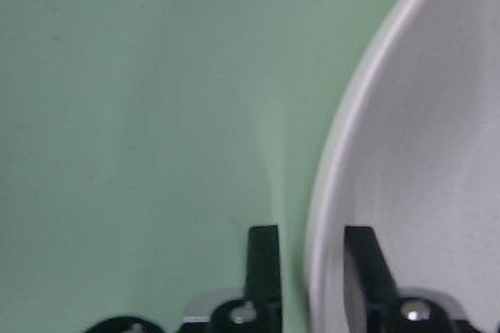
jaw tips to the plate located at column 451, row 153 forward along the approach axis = 1 in
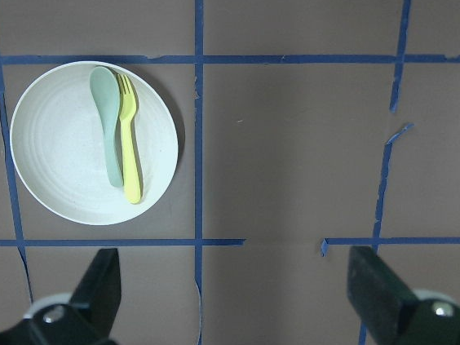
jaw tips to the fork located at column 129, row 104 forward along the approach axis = 12 in
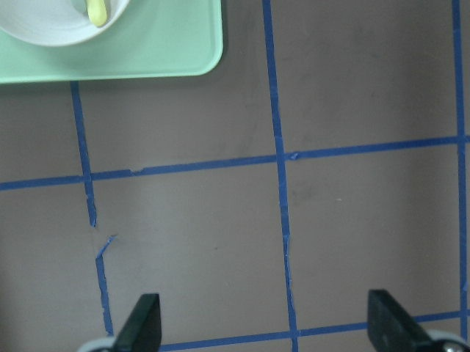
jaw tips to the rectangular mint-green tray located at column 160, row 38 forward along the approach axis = 11 in
